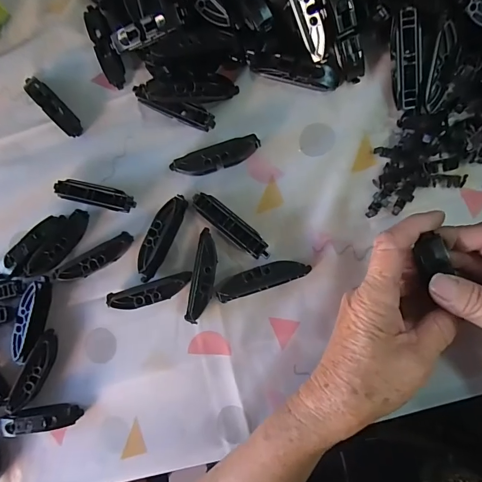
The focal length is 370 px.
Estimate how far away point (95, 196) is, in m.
0.335
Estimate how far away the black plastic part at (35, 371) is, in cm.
34.9
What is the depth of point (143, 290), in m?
0.326
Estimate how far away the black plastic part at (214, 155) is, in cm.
32.8
